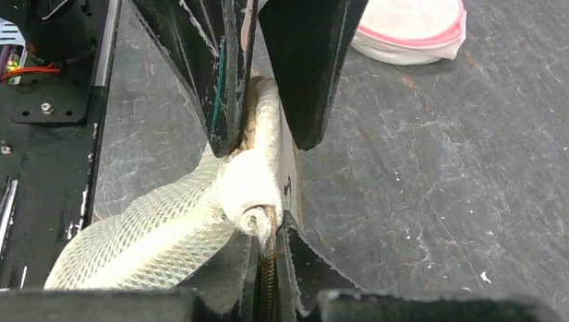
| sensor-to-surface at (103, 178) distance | 0.365 m |
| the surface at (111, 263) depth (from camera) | 0.167 m |
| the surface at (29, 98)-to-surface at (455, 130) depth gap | 0.059 m |
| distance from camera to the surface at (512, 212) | 0.402 m |
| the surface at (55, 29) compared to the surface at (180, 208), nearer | the surface at (180, 208) |
